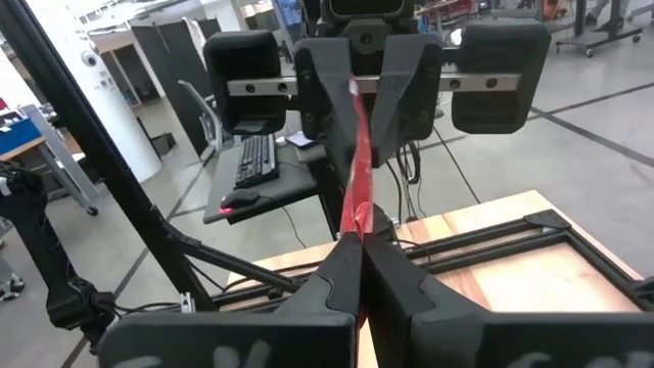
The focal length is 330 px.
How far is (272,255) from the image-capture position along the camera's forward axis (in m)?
2.217

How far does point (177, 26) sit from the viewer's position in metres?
3.568

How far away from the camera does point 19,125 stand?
317.5 centimetres

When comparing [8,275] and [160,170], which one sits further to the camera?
[160,170]

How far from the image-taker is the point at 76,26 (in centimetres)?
354.2

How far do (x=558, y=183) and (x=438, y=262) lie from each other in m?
1.900

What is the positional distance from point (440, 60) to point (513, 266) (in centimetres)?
56.3

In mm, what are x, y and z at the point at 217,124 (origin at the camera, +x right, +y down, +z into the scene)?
(-1043, -578, 3101)

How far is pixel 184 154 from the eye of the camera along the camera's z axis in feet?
15.866

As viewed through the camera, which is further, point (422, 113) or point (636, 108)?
point (636, 108)

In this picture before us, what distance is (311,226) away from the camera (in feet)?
7.789

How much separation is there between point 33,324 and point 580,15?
634.7 centimetres

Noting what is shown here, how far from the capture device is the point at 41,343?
2089mm

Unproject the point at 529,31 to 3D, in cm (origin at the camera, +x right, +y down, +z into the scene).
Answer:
(10.6, -8.1, 17.3)

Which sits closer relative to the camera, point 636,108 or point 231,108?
point 231,108

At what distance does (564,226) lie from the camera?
0.634m

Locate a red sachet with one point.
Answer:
(357, 175)

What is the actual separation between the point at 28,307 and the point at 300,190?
9.288 feet
